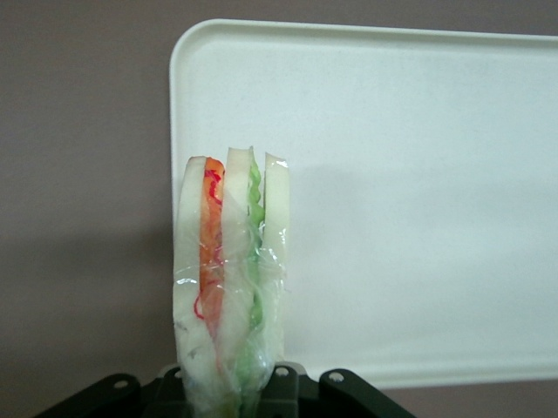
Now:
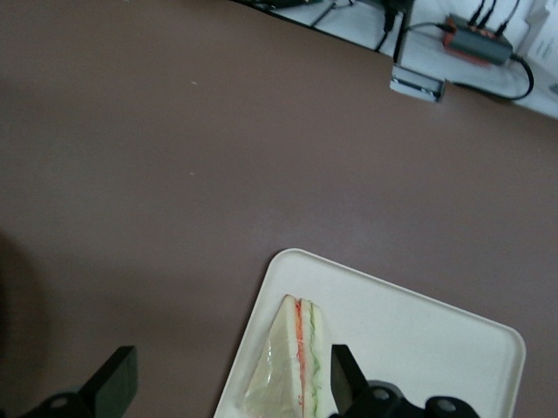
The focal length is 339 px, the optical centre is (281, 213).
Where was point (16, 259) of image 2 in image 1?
out of view
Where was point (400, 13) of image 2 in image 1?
out of view
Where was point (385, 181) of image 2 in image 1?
out of view
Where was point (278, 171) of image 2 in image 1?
out of view
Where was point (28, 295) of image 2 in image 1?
out of view
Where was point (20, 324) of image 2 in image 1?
out of view
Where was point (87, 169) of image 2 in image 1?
out of view
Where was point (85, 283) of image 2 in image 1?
out of view
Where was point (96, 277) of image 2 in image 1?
out of view
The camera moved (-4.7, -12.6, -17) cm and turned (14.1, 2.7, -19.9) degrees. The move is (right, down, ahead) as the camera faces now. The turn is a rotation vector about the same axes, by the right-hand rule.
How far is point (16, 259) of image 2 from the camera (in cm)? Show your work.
In image 1: out of view, so can't triangulate
Depth by eye ≈ 38.3 cm
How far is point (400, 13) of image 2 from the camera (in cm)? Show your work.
In image 1: out of view, so can't triangulate
Depth by eye ≈ 50.2 cm
